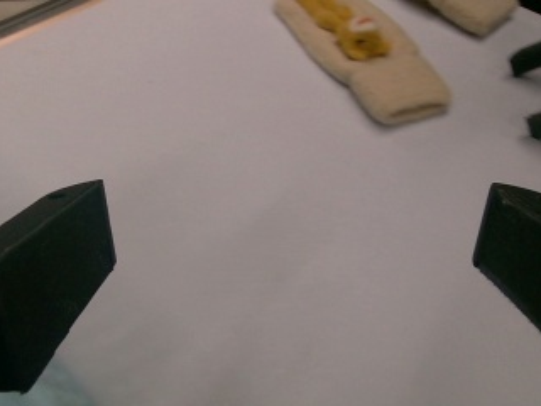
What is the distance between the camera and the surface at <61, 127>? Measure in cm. It's 27.3 cm away.
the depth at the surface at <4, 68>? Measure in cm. Around 30.4 cm.
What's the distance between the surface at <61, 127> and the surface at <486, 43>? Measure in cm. roughly 39.3 cm
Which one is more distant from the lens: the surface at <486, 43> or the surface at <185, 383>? My answer is the surface at <486, 43>.
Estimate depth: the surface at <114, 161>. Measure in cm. That's 25.8 cm.
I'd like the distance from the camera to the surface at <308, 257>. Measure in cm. Looks like 22.5 cm.
